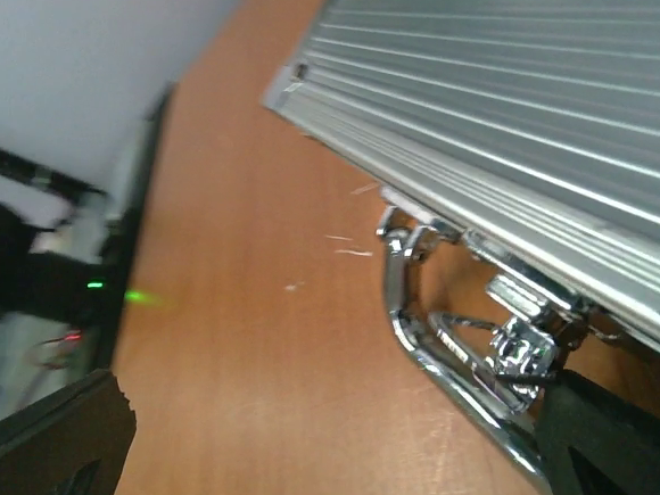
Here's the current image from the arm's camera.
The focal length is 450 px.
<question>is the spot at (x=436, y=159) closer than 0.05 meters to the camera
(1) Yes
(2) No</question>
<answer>(2) No</answer>
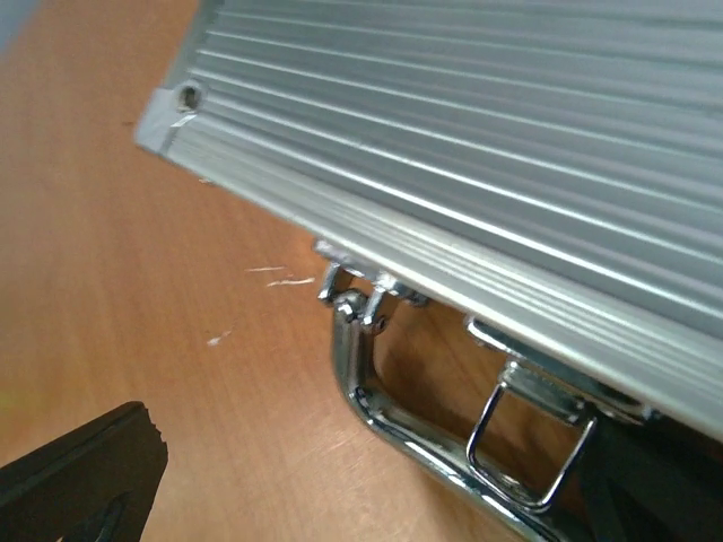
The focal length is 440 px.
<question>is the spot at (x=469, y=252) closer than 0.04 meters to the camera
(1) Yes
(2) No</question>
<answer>(2) No</answer>
